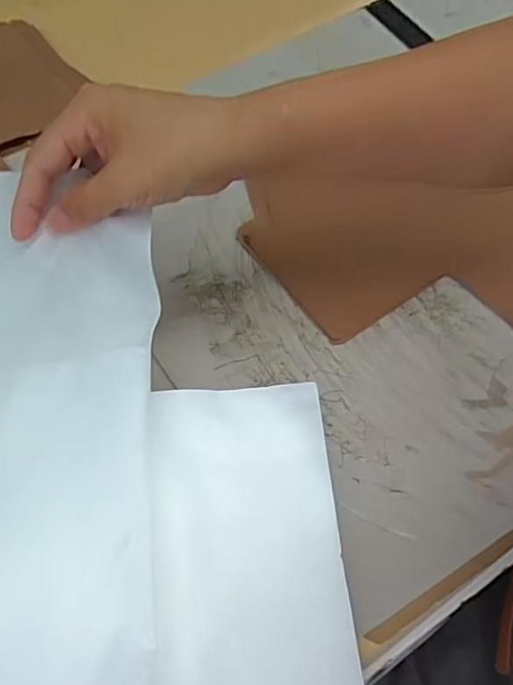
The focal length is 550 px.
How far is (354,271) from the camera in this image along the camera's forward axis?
441mm

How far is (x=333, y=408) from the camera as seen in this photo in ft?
1.21

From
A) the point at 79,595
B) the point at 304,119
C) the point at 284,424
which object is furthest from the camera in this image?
the point at 284,424

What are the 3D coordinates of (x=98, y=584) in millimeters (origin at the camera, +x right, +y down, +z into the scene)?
(-82, 127, 265)

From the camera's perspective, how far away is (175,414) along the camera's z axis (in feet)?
1.06

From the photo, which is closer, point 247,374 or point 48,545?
point 48,545

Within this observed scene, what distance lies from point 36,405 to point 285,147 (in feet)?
0.64

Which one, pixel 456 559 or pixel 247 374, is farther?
pixel 247 374

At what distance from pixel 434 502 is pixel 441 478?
0.67 inches

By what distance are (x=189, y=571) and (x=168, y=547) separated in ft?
0.06

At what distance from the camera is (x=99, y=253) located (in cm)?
31.3

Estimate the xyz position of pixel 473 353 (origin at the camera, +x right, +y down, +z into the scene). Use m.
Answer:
(0.145, 0.012, 0.397)

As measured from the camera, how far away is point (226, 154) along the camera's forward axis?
297 mm

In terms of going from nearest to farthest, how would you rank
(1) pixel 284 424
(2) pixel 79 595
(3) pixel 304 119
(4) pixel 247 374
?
1. (2) pixel 79 595
2. (3) pixel 304 119
3. (1) pixel 284 424
4. (4) pixel 247 374

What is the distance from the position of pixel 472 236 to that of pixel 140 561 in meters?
0.33

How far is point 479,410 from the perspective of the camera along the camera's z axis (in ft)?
1.23

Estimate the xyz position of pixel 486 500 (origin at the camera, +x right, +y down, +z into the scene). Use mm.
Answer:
(137, 99, 343)

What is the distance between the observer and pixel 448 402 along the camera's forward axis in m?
0.38

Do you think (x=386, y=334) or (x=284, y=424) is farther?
(x=386, y=334)

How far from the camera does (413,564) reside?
1.043 ft

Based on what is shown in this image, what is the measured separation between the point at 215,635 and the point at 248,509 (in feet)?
0.23

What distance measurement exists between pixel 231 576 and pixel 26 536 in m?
0.11

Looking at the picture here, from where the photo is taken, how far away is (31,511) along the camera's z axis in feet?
0.91
